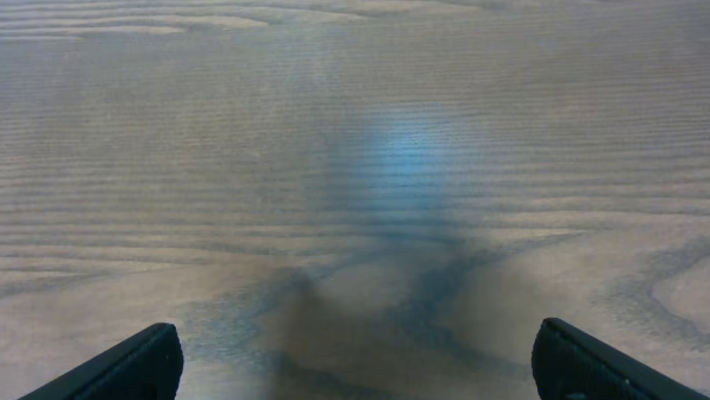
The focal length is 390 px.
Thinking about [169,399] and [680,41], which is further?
[680,41]

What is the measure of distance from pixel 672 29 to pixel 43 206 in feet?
1.400

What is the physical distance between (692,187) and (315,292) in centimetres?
21.7

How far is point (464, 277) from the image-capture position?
0.195m

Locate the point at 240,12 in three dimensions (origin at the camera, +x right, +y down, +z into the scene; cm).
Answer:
(-8.7, -14.2, 29.2)

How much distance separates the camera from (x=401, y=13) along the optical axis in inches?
11.31

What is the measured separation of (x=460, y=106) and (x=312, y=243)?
12.9cm

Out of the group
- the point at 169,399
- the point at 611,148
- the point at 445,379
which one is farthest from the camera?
the point at 611,148

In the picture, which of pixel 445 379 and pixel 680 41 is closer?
pixel 445 379

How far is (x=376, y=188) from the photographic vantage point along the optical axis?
0.720ft

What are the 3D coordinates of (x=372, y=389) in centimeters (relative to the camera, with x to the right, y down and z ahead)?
(0.8, 8.5, 17.2)

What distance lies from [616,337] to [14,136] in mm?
360

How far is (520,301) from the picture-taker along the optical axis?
18.9cm

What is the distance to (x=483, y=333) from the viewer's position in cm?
18.2

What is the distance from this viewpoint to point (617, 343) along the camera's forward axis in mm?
179

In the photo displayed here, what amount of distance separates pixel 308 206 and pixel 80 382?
153mm

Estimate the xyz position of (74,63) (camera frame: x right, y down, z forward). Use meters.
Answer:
(-0.199, -0.097, 0.270)

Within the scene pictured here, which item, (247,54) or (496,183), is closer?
(496,183)

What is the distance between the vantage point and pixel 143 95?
0.255 m

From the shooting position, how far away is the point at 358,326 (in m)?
0.185

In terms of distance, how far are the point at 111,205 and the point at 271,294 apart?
0.360ft

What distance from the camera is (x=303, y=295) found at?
0.630 ft

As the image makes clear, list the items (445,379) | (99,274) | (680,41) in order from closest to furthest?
(445,379) → (99,274) → (680,41)
